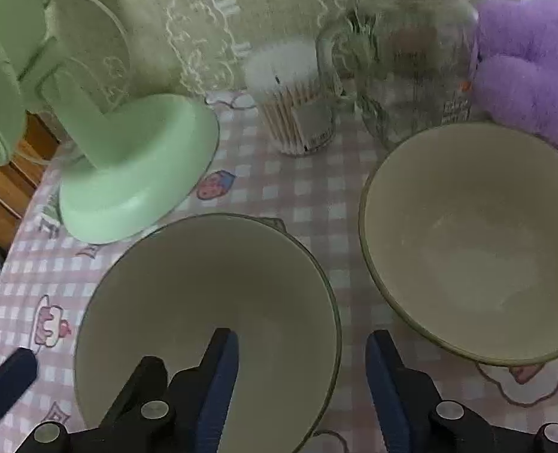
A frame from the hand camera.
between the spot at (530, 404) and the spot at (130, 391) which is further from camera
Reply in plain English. The spot at (530, 404).
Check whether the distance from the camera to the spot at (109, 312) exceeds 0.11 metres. yep
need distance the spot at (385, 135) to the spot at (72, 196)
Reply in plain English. About 0.271 metres.
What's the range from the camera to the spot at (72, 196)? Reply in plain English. Depth: 0.300 metres.
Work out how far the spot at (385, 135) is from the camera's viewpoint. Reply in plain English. Estimated at 0.252 metres.
